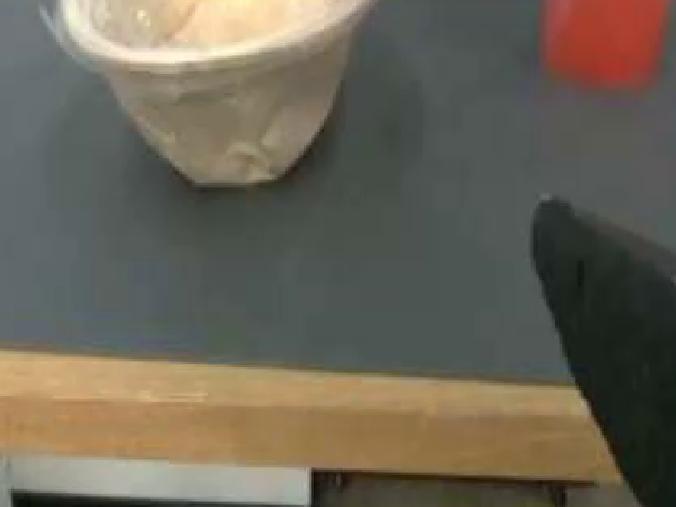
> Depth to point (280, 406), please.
It's about 254 mm away.
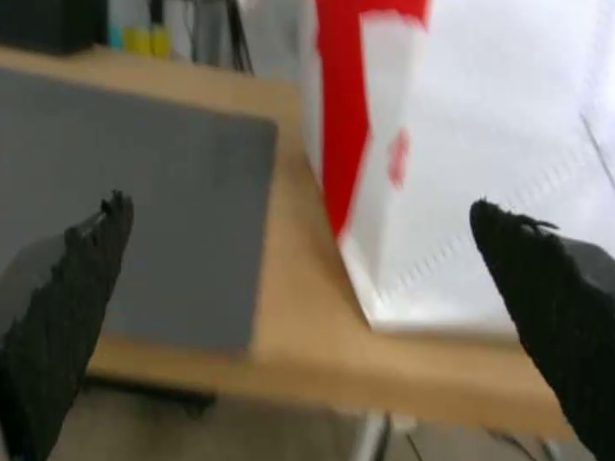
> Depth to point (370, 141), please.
It's about 245 mm away.
